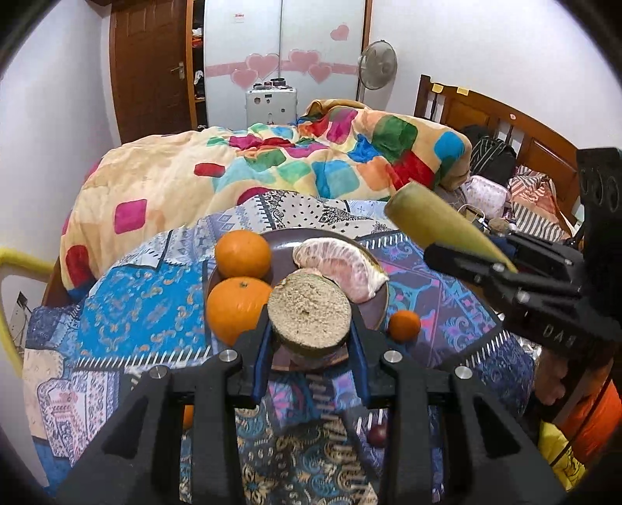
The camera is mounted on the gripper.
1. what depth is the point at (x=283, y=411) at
16.8 centimetres
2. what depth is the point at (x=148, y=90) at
156.4 centimetres
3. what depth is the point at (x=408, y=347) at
21.5 centimetres
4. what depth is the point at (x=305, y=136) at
95.3 centimetres
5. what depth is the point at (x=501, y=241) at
13.2 centimetres
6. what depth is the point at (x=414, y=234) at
14.2 centimetres
